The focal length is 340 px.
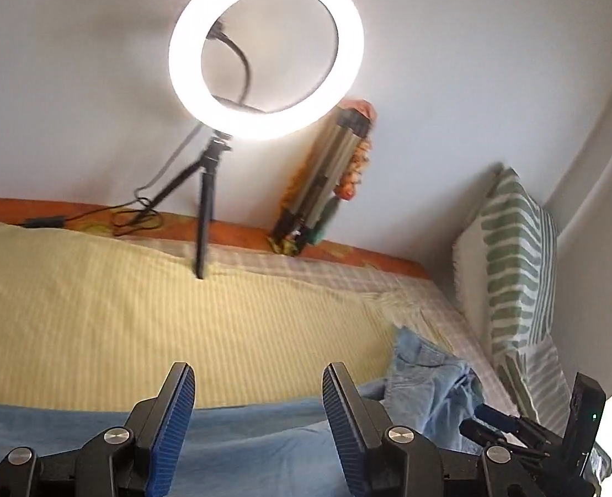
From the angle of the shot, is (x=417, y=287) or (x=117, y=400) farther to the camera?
(x=417, y=287)

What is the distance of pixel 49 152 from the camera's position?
39.4 cm

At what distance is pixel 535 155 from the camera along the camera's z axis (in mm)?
848

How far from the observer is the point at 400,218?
2.642 feet

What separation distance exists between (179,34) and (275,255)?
0.410m

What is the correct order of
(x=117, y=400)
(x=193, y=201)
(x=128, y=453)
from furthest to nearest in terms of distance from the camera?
(x=193, y=201)
(x=117, y=400)
(x=128, y=453)

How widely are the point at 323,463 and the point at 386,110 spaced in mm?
573

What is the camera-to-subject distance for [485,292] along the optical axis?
32.49 inches

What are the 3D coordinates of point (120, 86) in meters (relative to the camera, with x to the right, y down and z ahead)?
(-0.251, -0.237, 0.389)

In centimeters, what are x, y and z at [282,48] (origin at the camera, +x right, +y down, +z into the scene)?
(-2.4, -29.3, 43.4)

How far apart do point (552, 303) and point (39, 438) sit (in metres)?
1.388

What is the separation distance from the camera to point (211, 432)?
0.295 m

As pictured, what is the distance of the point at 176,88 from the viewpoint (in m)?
0.340

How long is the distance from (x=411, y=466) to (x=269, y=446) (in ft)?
0.992

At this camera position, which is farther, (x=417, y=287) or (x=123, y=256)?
(x=417, y=287)

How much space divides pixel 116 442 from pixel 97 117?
48.7 centimetres

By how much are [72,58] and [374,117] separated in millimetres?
480

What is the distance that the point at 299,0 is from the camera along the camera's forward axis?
1.277 feet

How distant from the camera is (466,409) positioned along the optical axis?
496 mm

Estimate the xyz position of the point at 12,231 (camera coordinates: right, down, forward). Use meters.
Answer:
(-0.405, -0.036, 0.345)

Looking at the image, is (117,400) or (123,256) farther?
(123,256)

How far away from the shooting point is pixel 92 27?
1.032 feet

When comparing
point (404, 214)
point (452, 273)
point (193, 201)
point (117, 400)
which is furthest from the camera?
point (452, 273)
